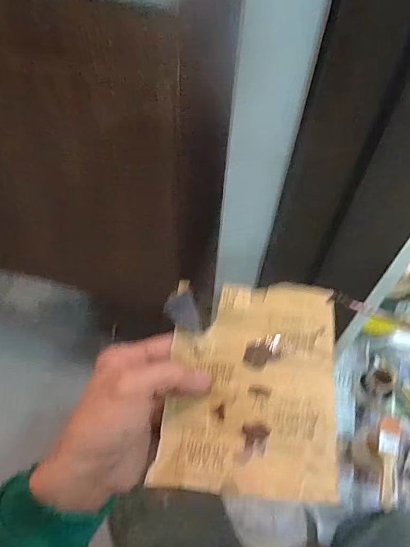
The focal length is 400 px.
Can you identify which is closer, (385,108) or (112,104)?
(385,108)

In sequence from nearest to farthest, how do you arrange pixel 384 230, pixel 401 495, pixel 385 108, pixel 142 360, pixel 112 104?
pixel 385 108
pixel 142 360
pixel 384 230
pixel 112 104
pixel 401 495

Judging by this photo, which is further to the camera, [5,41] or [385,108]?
[5,41]

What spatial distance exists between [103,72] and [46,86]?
8.0 cm

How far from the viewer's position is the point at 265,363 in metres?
0.28

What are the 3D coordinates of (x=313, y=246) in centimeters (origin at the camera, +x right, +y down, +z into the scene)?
(9.8, -2.4, 36.7)

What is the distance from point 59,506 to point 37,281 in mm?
906

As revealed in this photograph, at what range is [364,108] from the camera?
26.3 cm

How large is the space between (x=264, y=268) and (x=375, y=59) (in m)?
0.23

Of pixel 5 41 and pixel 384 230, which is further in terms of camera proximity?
pixel 5 41

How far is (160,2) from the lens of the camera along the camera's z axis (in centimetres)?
39.2

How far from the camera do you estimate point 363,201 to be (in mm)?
304

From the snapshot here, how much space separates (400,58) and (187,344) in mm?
223

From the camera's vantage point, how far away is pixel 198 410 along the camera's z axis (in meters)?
0.28

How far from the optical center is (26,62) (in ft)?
1.56

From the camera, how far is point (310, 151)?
30.9 centimetres

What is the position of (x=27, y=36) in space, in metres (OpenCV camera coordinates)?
(-0.195, -0.259, 0.454)

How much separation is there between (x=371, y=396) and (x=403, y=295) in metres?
0.24

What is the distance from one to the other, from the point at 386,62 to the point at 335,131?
0.06m

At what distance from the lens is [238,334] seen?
295 millimetres

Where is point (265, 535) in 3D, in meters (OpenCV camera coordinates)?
(0.116, 0.501, 0.757)

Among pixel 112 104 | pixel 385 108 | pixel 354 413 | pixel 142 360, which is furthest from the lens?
pixel 354 413

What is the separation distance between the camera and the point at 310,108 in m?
0.29
